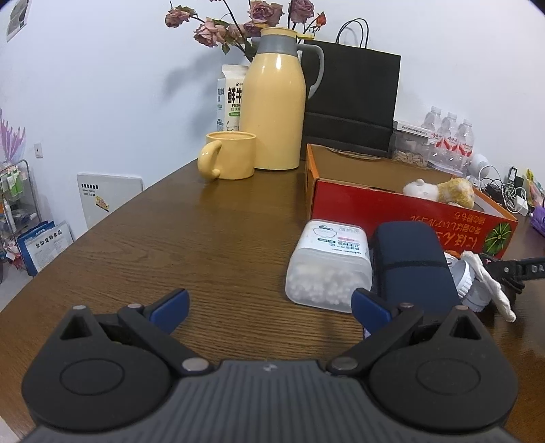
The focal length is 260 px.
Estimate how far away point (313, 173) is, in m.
0.278
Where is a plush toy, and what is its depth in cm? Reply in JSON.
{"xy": [456, 191], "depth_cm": 33.1}
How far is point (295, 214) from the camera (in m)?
0.352
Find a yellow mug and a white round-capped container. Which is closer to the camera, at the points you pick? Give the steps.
Yellow mug: pixel (228, 156), depth ≈ 43.4 cm
White round-capped container: pixel (330, 263), depth ≈ 18.5 cm
Compare the depths: 18.5 < 43.4
Closer to the camera: white round-capped container
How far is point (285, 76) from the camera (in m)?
0.444
